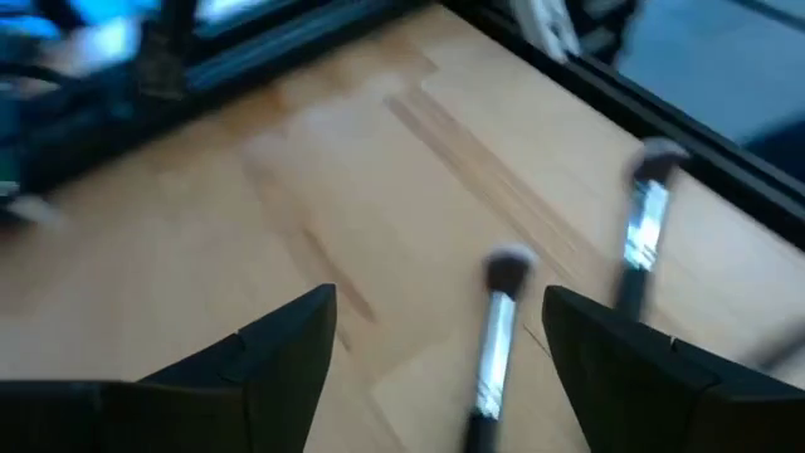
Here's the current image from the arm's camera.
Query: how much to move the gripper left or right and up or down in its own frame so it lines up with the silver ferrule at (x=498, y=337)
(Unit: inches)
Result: 1.2 inches to the right, then 1.9 inches down.
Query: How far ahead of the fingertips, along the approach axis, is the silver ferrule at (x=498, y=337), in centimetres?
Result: 5.4 centimetres.
